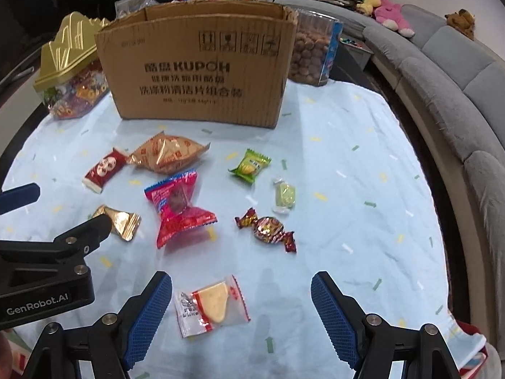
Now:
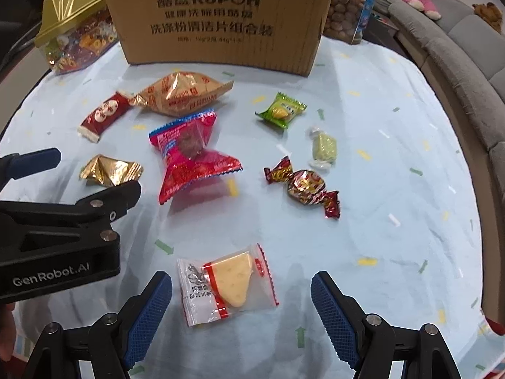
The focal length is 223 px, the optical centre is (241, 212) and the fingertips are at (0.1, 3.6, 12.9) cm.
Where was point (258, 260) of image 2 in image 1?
[233, 287]
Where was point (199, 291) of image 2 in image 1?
[189, 311]
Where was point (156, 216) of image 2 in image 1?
[154, 257]
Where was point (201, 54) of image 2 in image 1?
[183, 113]
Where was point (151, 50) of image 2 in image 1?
[140, 107]
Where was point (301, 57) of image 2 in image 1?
[268, 112]
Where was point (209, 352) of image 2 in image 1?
[199, 358]
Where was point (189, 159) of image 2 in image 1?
[178, 214]
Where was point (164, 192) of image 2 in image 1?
[160, 239]
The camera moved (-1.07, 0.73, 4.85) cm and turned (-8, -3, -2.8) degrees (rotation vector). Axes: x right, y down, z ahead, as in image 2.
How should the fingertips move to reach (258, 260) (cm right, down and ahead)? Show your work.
Match in image 1: (233, 287)
Lens distortion: too large to triangulate
Depth ≈ 13.8 cm
Right of the camera = (x - centre x) * depth / focal length = (258 - 241) * 13.8 / 223 = 1.1 cm
Down from the camera = (y - centre y) * depth / focal length = (260 - 212) * 13.8 / 223 = 3.0 cm
From the fingertips = (right, down, depth) - fingertips = (1.1, 3.0, 13.8) - (0.1, 3.6, 12.9) = (1.0, -0.6, 0.9) cm
Would the fingertips close on that exact spot? maybe
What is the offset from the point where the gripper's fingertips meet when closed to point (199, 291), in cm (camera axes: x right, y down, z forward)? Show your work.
Match in image 1: (189, 311)
Lens distortion: too large to triangulate
Depth ≈ 12.6 cm
Right of the camera ≈ -2.5 cm
Down from the camera ≈ 4.7 cm
From the fingertips = (right, down, depth) - fingertips = (-2.5, 4.7, 12.6) - (0.1, 3.6, 12.9) = (-2.6, 1.1, -0.3) cm
Would the fingertips close on that exact spot? maybe
